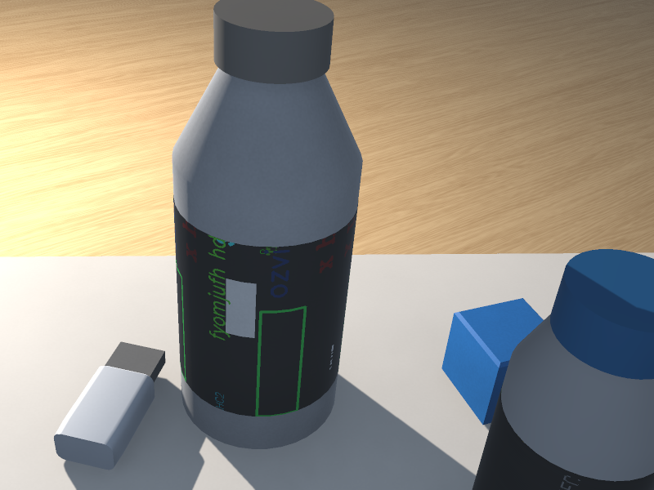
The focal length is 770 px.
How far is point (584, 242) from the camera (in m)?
0.958
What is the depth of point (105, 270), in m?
0.316
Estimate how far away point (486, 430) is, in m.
0.260
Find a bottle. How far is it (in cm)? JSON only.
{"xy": [264, 228], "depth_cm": 19.8}
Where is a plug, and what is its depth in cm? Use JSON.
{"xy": [110, 407], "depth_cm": 24.0}
